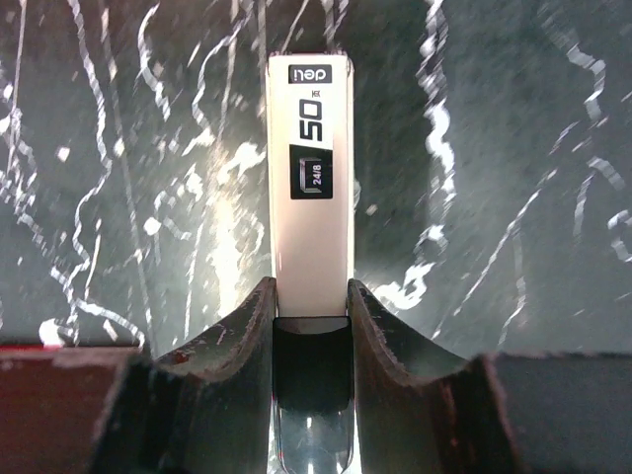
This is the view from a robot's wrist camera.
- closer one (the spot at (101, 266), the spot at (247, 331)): The spot at (247, 331).
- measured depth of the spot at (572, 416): 3.1 cm.
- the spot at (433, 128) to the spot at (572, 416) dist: 13.3 cm.
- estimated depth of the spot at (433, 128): 14.9 cm.
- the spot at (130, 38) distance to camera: 15.0 cm.
